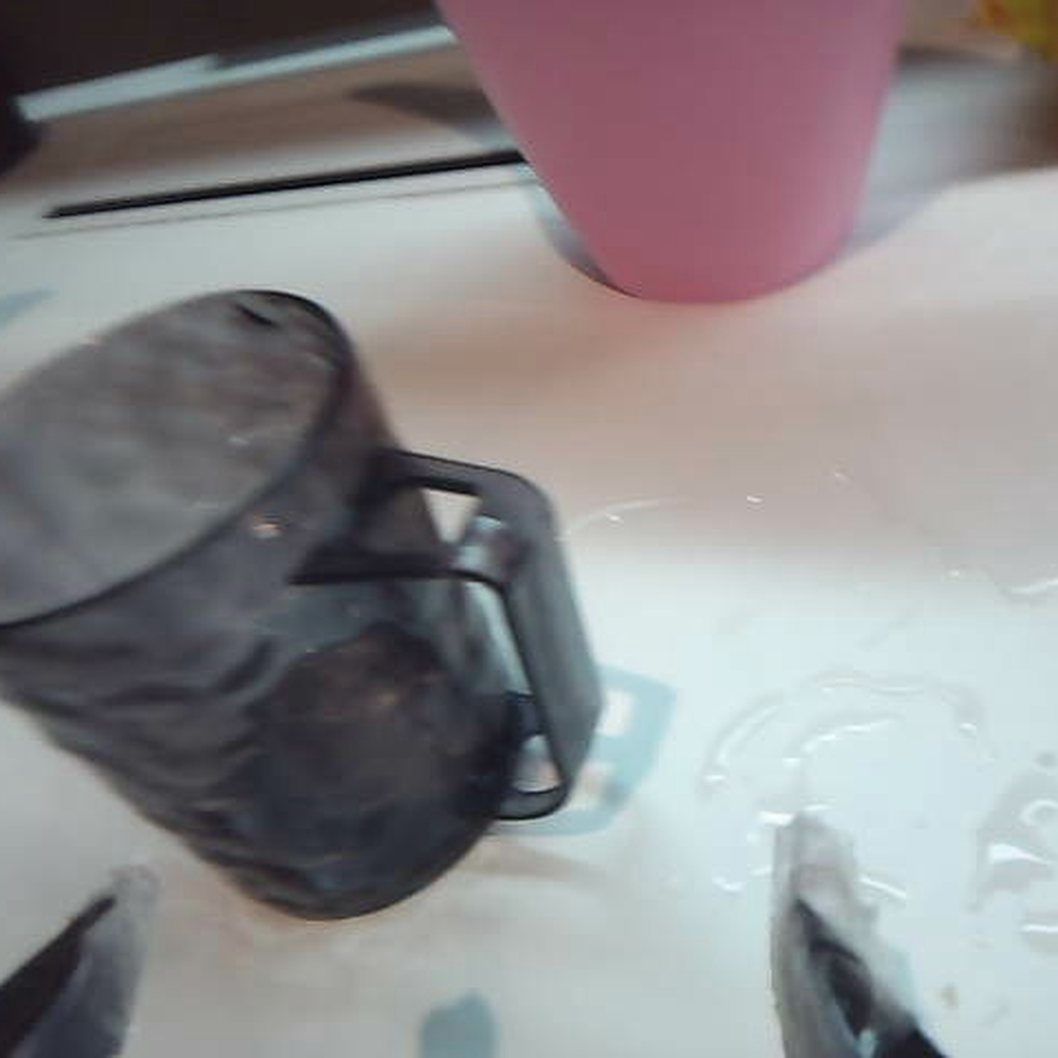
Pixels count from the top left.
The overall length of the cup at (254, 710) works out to 12.4 centimetres.
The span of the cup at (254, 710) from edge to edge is 7.2 centimetres.
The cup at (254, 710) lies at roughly 15.2 centimetres from the camera.
